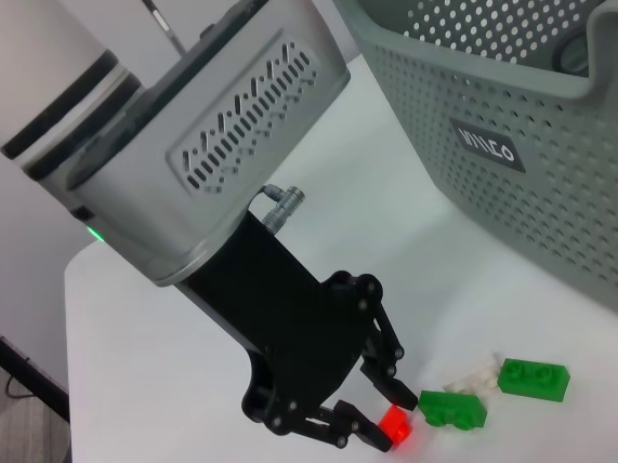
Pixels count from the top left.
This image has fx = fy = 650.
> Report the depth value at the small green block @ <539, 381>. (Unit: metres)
0.322 metres
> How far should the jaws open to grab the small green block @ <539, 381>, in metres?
0.016 metres
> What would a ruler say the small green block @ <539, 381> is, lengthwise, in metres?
0.032 metres
